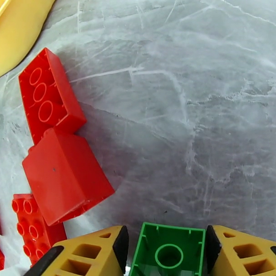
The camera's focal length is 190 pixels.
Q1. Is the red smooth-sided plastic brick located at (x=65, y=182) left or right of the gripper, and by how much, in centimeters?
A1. Roughly 4.6cm to the left.

